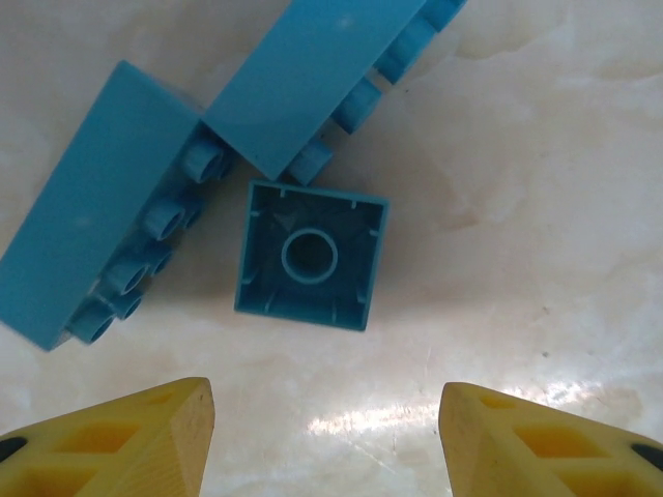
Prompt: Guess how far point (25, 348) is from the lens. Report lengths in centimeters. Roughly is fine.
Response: 13 centimeters

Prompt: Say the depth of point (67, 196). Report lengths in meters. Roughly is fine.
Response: 0.08 meters

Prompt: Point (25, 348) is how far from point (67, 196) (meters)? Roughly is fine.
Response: 0.07 meters

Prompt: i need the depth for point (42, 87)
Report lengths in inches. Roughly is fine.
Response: 4 inches

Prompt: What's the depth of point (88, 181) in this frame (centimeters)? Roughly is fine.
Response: 8 centimeters

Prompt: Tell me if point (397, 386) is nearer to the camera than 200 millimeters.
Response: Yes

